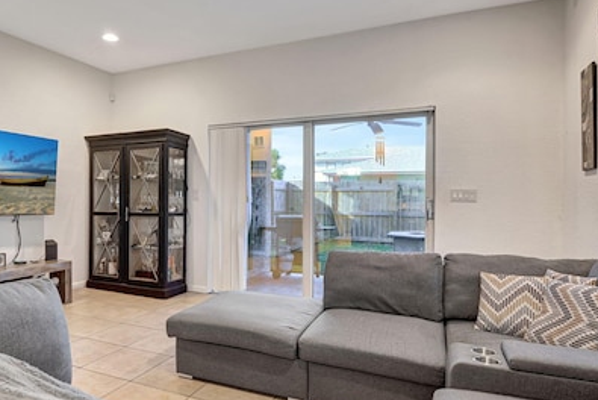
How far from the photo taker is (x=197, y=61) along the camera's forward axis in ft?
15.5

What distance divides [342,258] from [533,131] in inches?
86.7

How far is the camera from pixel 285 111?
443 centimetres

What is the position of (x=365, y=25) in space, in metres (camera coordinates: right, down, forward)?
(0.61, -1.72, 4.09)

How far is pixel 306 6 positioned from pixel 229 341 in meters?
2.93

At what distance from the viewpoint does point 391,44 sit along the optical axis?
412cm

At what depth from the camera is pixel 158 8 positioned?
3435mm

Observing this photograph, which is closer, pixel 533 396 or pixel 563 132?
pixel 533 396

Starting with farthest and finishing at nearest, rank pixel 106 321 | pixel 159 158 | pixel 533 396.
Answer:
pixel 159 158 > pixel 106 321 > pixel 533 396

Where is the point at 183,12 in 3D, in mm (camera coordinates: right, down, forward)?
(-1086, -1725, 3561)

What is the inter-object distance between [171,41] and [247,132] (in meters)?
1.29

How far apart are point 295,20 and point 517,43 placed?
196cm

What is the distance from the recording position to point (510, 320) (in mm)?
2306

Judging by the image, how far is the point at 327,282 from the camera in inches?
111

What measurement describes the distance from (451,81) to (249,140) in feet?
7.04

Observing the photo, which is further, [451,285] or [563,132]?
[563,132]

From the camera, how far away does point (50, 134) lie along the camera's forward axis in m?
4.22

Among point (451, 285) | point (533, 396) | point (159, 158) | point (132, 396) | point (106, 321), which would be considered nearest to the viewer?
point (533, 396)

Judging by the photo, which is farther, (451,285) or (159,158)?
(159,158)

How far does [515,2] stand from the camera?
3807 millimetres

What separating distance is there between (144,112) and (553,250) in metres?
4.60

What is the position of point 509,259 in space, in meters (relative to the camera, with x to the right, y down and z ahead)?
(1.27, 0.37, 2.69)

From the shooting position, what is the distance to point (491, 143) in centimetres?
391
